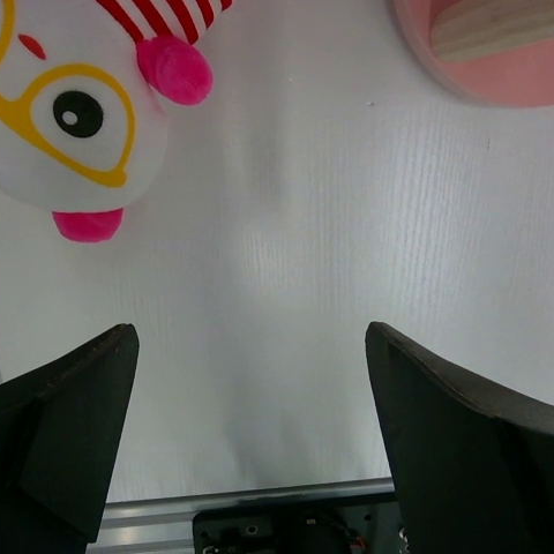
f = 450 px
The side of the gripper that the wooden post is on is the right.
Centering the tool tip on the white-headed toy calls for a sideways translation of 9.2cm to the left.
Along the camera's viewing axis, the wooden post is 21.9cm out.
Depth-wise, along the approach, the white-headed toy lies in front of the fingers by 10.8cm.
